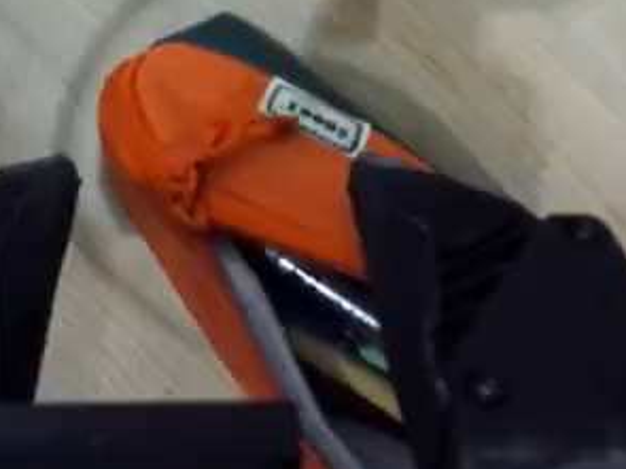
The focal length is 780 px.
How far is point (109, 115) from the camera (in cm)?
24.4
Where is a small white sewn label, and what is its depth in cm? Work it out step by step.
Position in the image: (327, 124)
Edges: (266, 92), (366, 143)
Size in pixels = sqrt((366 - 266)^2 + (143 - 92)^2) = 112 px
Real size ≈ 3.7 cm
Distance = focal length * real size / size in pixels = 780 * 3.7 / 112 = 25.8 cm
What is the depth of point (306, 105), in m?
0.261
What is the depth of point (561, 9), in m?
0.286
